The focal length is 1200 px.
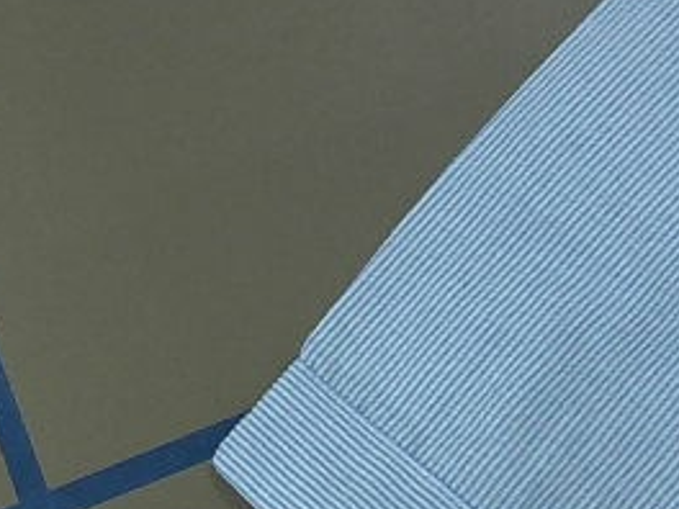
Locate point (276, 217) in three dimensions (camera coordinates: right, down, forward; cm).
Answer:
(-2.1, -1.2, 39.7)

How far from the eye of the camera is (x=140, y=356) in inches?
15.10

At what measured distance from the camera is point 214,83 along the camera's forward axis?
40.7 centimetres

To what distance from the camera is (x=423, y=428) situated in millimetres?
377

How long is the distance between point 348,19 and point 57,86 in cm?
10.2

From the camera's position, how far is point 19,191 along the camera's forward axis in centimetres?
39.3

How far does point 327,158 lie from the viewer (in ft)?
1.323

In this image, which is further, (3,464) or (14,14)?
(14,14)

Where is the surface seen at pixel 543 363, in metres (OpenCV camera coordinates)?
(0.064, 0.035, 0.384)

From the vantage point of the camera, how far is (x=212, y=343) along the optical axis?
0.386 m

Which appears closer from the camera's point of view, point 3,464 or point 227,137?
point 3,464

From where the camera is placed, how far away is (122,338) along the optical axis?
384 millimetres

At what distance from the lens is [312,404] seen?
0.380 meters

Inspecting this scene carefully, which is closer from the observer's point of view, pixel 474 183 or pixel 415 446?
pixel 415 446

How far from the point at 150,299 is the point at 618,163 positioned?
160 mm

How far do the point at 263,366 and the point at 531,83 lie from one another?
0.131m

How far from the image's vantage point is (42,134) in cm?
39.8

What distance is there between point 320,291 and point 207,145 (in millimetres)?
63

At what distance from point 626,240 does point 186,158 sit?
0.146 meters

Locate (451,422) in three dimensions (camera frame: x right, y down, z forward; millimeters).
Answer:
(35, 53, 378)

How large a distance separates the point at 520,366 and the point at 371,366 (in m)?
0.046
